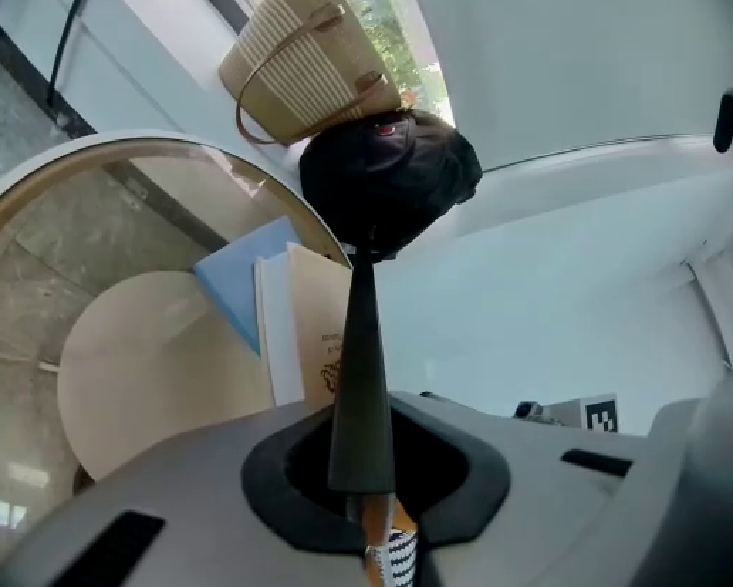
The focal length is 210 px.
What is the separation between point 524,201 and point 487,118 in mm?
271

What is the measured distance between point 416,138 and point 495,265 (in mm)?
532

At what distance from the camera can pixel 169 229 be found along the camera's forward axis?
14.3 cm

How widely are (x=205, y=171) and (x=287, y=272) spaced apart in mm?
153

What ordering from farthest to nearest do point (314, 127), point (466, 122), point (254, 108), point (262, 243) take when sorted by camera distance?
point (466, 122) → point (314, 127) → point (254, 108) → point (262, 243)

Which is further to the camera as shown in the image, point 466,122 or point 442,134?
point 466,122

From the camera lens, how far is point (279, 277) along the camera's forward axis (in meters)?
0.19

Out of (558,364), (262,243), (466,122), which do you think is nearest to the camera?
(262,243)

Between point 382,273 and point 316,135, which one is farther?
point 382,273

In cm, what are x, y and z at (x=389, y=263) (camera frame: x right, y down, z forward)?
(7.5, -9.6, 68.4)

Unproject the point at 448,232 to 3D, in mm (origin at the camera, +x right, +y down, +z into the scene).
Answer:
(246, -184, 612)

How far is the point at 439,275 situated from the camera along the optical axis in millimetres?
739

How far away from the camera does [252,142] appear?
1.095 ft

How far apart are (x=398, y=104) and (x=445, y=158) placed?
0.580 feet

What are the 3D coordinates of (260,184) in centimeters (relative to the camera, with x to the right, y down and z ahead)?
(-14.6, -15.0, 25.9)

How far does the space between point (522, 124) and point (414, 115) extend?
16.16 inches

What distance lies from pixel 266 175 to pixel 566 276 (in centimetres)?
92.5

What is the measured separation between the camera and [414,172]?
12.57 inches

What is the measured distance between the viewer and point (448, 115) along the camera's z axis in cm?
47.3

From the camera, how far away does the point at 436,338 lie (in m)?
0.87

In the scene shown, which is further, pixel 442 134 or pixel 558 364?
pixel 558 364

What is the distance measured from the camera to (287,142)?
1.381 feet

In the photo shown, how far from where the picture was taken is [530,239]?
0.59 m
